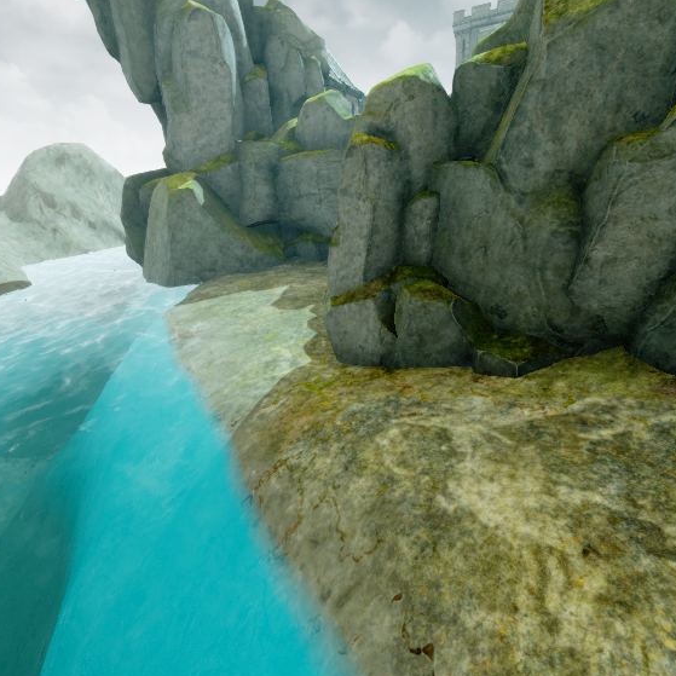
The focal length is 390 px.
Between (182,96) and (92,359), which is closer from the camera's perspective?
(182,96)

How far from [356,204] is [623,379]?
5.71m

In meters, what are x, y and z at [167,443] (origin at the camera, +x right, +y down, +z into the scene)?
(-3.80, 2.35, 8.59)

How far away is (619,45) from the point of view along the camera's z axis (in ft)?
18.2

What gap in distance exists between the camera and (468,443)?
5.28 meters

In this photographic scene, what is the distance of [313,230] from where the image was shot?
915 inches

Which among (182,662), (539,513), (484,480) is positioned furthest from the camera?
(182,662)

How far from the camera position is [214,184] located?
2287cm

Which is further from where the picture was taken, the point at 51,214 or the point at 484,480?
the point at 51,214

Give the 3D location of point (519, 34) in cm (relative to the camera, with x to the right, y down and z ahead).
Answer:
(409, -682, 882)

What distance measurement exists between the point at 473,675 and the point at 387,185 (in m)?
7.61

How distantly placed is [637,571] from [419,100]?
7.95 m

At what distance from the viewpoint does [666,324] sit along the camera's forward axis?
5611mm

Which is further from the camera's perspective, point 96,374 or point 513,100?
point 96,374

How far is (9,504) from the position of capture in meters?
13.3

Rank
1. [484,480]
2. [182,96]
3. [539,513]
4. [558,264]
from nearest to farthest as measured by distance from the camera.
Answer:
[539,513]
[484,480]
[558,264]
[182,96]

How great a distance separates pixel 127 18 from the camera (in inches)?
898

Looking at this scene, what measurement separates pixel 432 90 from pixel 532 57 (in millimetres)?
1808

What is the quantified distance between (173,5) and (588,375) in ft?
95.0

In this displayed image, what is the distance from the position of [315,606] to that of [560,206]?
22.5ft

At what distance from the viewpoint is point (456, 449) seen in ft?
17.1

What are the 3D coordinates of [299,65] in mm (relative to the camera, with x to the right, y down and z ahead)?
(-2573, -18233, 26212)

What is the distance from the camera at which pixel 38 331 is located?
79.9 ft
